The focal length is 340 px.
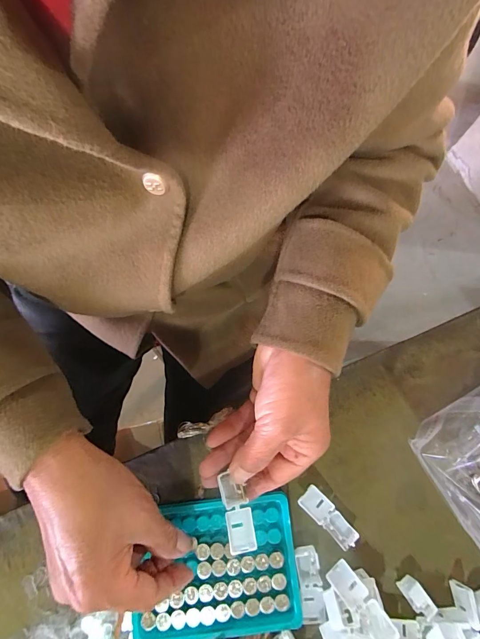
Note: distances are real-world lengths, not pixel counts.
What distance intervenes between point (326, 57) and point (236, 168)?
0.221 ft

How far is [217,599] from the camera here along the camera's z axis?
25.9 centimetres

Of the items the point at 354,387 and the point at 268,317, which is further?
the point at 354,387

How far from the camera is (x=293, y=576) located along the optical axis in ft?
0.869

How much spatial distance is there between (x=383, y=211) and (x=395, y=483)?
0.228m

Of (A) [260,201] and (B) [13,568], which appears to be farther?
(B) [13,568]

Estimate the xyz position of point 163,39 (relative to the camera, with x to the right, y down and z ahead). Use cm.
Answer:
(-3.3, -12.1, 14.7)

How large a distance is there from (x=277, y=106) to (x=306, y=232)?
0.328 feet

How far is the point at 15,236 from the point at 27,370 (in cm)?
9.7

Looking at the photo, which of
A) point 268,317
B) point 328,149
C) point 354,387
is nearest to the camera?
point 328,149

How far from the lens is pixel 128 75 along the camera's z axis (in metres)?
0.158

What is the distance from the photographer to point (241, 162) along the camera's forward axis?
7.70 inches

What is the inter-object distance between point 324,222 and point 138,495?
231 mm

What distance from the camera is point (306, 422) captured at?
228 millimetres

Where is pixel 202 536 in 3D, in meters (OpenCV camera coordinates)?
(-0.030, 0.175, 0.274)

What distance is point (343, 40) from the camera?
15.0cm

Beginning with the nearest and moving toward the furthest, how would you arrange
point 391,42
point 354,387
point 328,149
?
point 391,42 → point 328,149 → point 354,387

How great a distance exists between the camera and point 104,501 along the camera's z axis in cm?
21.5

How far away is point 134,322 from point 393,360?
0.259 m

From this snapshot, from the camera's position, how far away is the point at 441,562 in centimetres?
27.7

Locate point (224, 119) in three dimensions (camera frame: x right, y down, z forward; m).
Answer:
(-0.008, -0.109, 0.184)

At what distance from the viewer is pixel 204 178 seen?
0.686 ft

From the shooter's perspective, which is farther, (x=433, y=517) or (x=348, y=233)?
(x=433, y=517)
